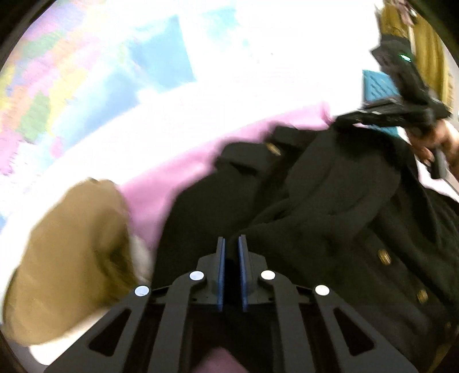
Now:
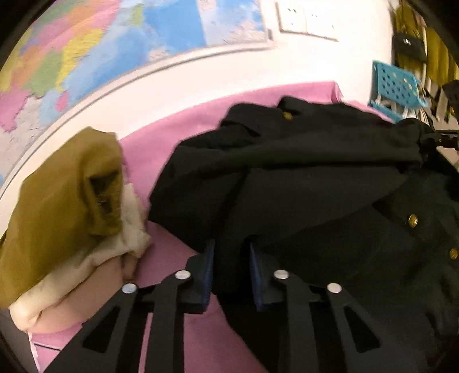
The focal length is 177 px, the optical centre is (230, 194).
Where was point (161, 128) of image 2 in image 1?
[158, 169]
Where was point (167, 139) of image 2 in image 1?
[165, 180]
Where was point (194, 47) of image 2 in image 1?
[182, 82]
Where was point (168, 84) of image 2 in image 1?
[160, 123]
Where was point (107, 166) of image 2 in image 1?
[114, 229]
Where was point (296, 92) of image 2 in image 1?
[288, 116]
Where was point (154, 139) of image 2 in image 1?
[152, 180]
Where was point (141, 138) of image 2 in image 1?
[139, 180]
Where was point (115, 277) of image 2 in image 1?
hidden
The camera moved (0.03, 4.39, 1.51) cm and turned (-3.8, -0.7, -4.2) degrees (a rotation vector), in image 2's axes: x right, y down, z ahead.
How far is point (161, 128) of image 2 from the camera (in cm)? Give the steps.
In image 1: (158, 169)
Lens distortion: too large to triangulate
Estimated depth ≈ 29.0 cm
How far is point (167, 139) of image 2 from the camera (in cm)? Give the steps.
In image 1: (165, 180)
Lens distortion: too large to triangulate
Estimated depth ≈ 29.6 cm
